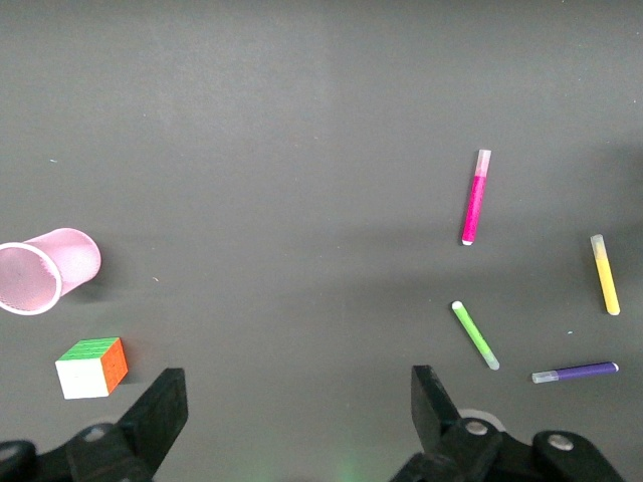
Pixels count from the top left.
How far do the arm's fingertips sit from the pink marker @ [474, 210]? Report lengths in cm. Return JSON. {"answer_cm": 44.3}
